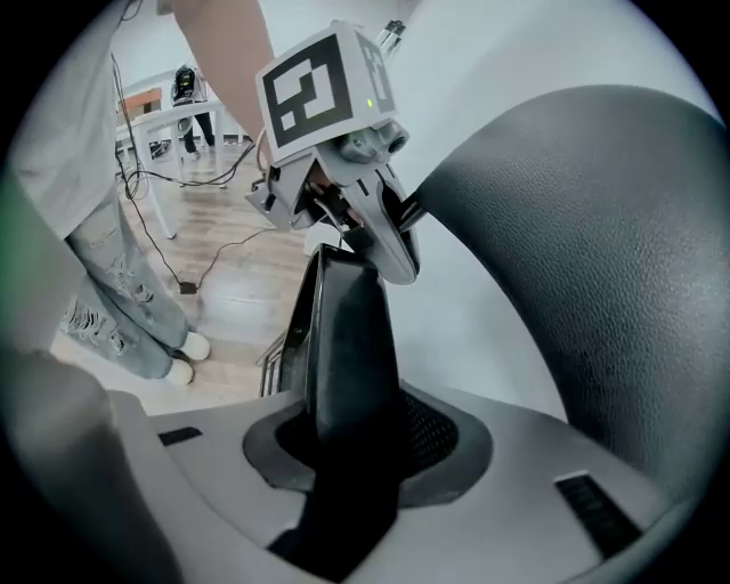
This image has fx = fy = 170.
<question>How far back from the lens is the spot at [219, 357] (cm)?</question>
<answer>around 53.5 cm</answer>
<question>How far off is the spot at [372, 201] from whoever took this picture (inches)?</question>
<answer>around 4.6 in</answer>
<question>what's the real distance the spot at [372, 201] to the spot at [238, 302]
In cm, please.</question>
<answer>around 82.7 cm</answer>
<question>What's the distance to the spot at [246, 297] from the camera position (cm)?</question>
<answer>around 71.3 cm</answer>
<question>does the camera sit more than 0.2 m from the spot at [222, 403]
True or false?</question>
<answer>true</answer>
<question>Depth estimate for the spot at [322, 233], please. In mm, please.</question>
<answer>around 1064 mm</answer>
